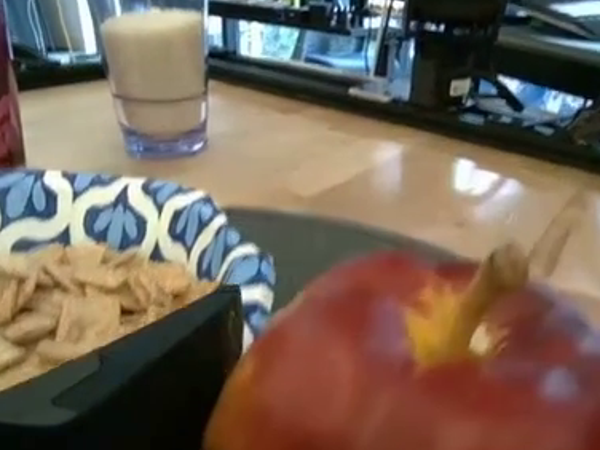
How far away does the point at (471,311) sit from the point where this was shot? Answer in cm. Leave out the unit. 7.9
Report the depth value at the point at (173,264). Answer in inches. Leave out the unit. 8.6
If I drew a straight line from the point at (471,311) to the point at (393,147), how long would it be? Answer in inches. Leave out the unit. 15.6
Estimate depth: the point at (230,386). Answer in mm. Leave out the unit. 80
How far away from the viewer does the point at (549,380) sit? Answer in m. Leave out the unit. 0.069
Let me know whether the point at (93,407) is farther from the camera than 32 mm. yes
